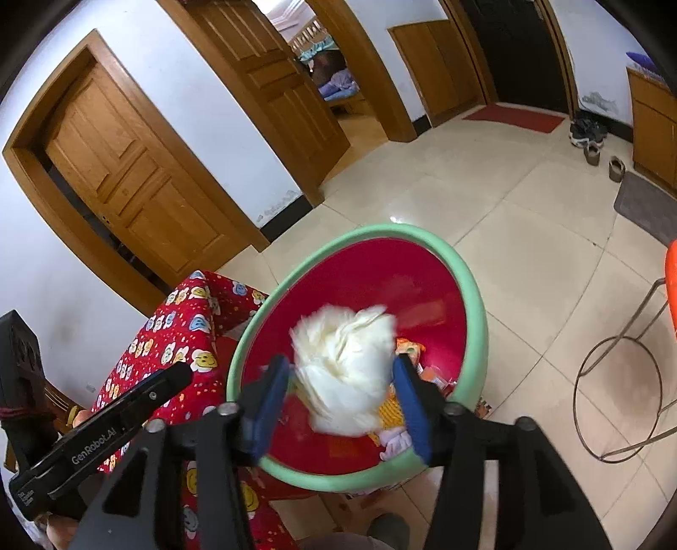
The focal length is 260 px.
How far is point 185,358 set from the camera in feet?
0.856

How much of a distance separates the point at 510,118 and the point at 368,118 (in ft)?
5.714

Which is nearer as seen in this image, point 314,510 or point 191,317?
point 191,317

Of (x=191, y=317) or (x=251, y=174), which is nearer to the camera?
(x=191, y=317)

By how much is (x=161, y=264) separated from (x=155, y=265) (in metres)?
0.054

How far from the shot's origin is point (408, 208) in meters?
1.157

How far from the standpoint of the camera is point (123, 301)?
49.79 inches

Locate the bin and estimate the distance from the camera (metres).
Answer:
(474, 295), 0.153 metres

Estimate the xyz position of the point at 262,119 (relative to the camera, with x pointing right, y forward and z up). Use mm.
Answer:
(-423, 1159, 969)

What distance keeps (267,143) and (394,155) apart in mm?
862

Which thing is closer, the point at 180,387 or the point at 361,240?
the point at 180,387

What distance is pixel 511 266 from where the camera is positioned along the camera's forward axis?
71.5 centimetres

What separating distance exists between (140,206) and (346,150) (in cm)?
172.9

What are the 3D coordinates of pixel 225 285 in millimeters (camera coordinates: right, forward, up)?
(-222, 475, 17)

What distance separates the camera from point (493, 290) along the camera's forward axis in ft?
2.317

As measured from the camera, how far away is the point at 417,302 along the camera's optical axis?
304mm

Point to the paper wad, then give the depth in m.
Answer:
(345,372), 0.133 m

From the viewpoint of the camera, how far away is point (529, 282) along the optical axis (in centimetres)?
64.9

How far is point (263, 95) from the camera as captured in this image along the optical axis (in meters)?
1.247
